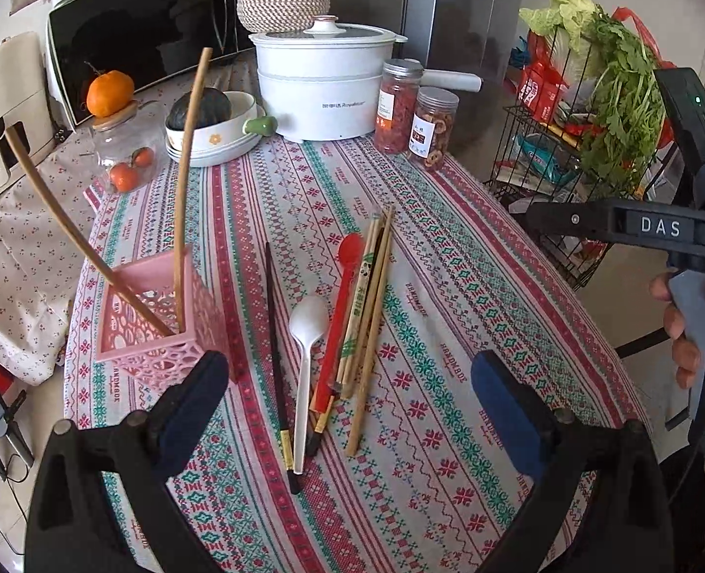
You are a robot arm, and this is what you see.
What's the camera depth reading for the surface at 460,383 in centimeters? Tell me briefly.
In this image, the depth of the surface at 460,383 is roughly 24cm.
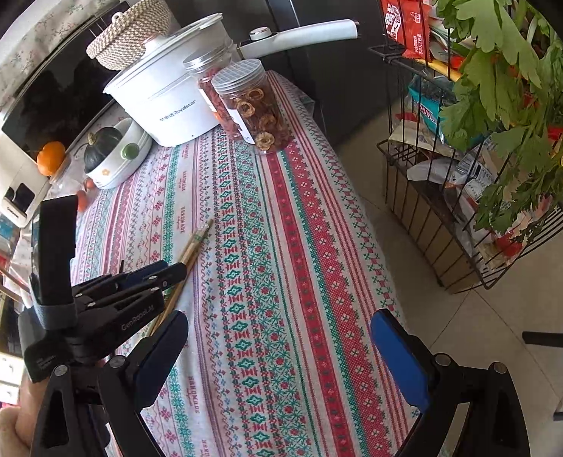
What's the camera depth reading for the surface at 260,72 in centimeters? Tell me briefly.
In this image, the depth of the surface at 260,72 is roughly 20cm.
